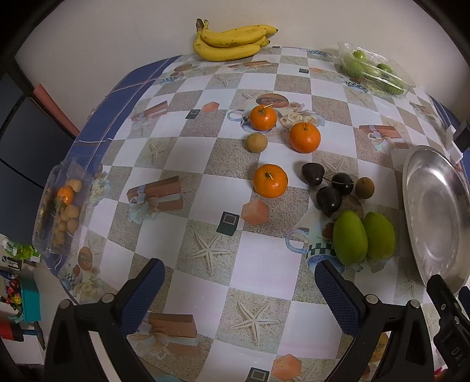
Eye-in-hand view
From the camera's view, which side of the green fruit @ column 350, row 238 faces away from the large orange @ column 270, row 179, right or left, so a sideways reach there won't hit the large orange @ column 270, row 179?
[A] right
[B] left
[A]
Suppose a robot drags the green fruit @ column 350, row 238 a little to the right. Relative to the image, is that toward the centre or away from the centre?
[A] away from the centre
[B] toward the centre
[A]
